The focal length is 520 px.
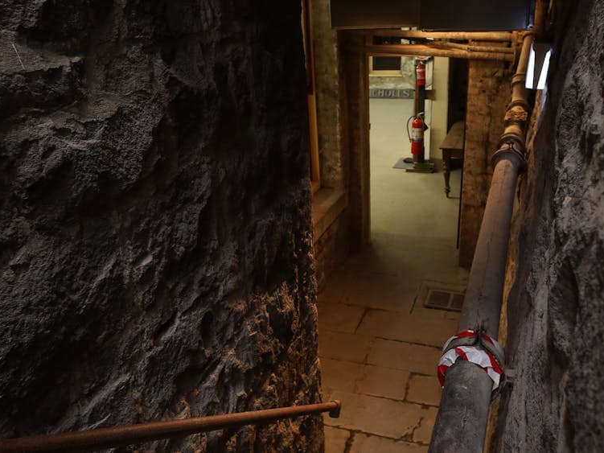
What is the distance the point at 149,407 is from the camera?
1.53 metres

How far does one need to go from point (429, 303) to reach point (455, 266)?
3.21 feet

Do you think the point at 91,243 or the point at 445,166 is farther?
the point at 445,166

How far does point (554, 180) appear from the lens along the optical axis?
1.36m

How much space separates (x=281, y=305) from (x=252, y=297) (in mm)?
299

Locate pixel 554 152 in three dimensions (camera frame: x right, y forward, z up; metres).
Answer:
(0.74, 1.50, 0.22)

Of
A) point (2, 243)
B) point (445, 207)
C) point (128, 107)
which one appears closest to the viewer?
point (2, 243)

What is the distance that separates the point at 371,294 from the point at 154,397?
4.89 meters

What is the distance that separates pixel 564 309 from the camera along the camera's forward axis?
89 centimetres

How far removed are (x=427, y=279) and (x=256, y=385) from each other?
468 cm

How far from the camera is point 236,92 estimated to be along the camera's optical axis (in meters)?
1.78

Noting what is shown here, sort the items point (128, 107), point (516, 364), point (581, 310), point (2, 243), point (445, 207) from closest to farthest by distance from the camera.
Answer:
point (581, 310)
point (2, 243)
point (128, 107)
point (516, 364)
point (445, 207)

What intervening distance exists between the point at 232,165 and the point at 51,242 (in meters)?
0.73

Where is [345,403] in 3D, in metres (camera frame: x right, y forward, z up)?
(0.39, 4.64, -1.57)

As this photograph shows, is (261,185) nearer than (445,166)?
Yes

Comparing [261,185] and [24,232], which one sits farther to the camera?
[261,185]

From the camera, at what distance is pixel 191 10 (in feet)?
5.05

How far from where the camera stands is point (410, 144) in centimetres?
1167

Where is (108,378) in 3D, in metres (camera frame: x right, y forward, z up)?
(-0.49, 1.38, -0.39)

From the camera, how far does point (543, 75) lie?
7.22 feet

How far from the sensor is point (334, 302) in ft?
20.1

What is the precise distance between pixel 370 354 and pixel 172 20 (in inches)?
170

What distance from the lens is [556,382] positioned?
0.88 meters
